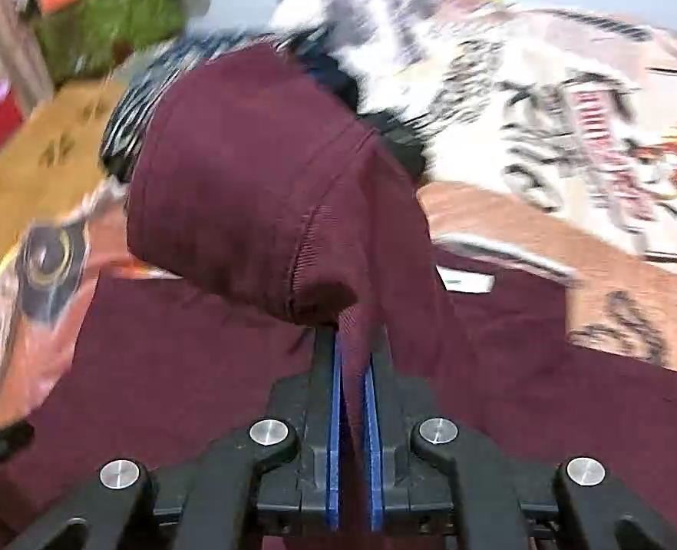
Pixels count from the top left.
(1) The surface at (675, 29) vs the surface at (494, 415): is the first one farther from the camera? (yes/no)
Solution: yes
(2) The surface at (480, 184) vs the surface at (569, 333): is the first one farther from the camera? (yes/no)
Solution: yes
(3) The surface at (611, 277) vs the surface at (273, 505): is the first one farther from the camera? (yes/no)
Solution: yes
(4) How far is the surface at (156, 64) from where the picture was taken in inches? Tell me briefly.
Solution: Maybe 15.9 inches.
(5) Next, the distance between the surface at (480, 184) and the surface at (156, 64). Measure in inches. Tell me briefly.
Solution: Approximately 13.0 inches.
